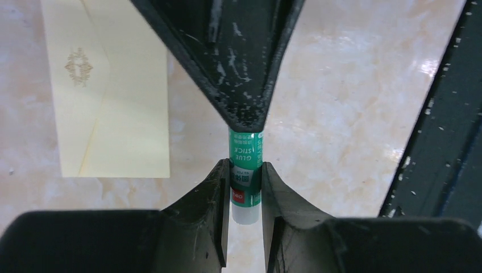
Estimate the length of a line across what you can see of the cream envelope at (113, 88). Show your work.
Physical span ≈ 11.0 cm
Endpoints: (52, 90), (166, 87)
Span in pixels = √((166 − 52)² + (90 − 87)²) = 114 px
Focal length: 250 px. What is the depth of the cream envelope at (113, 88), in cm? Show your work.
Distance from the camera = focal length × physical span ÷ span in pixels = 250 × 11.0 ÷ 114 = 24.1 cm
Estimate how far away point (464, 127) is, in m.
0.266
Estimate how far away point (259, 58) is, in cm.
7.9
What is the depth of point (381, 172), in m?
0.275
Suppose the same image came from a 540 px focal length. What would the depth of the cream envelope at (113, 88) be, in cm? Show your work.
Distance from the camera = focal length × physical span ÷ span in pixels = 540 × 11.0 ÷ 114 = 52.1 cm
